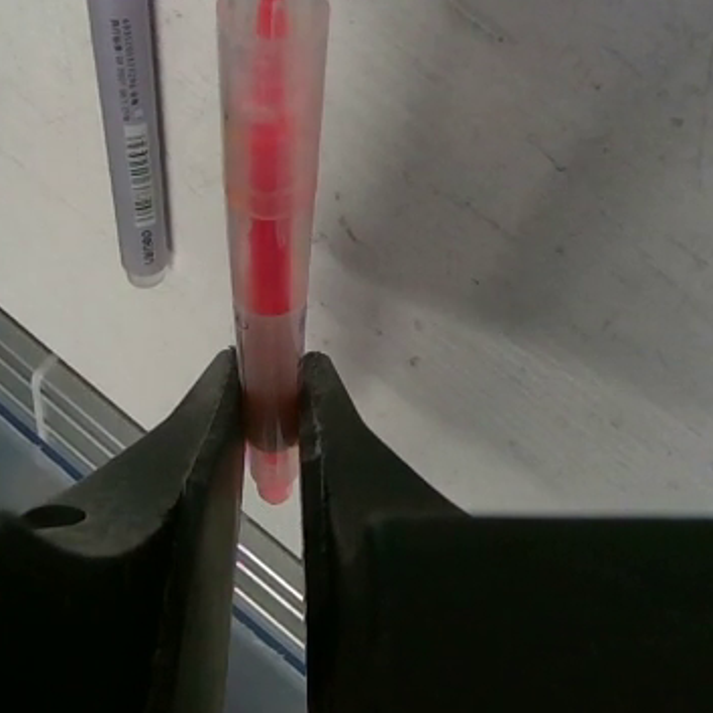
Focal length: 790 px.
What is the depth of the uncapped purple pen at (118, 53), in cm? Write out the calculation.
Real span ≈ 1.2 cm
Endpoints: (93, 57), (155, 49)
Span in pixels = √((155 - 93)² + (57 - 49)²) = 63 px
Depth = focal length · real span / span in pixels = 790 · 1.2 / 63 = 15.0 cm
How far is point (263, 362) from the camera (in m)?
0.127
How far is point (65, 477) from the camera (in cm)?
38.1
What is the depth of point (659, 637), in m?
0.032
